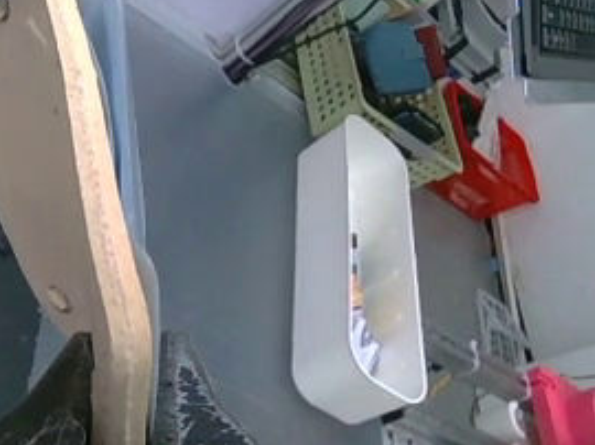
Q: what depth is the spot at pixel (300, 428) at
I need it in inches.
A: Roughly 31.0 inches.
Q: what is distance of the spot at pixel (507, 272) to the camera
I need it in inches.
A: Roughly 135.4 inches.
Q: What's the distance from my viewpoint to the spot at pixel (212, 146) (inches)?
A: Roughly 35.3 inches.
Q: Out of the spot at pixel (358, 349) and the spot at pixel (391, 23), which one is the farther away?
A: The spot at pixel (391, 23).
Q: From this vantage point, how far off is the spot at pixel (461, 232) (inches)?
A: Roughly 133.2 inches.
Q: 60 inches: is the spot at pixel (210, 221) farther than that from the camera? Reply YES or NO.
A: NO.
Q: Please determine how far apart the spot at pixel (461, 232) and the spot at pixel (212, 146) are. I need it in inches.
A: Roughly 101.9 inches.
